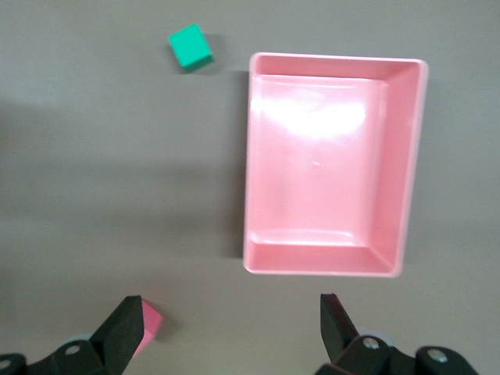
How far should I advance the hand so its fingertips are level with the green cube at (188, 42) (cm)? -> about 32.0cm
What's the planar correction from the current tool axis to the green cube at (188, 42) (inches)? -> left by 3.2in, then up by 9.6in
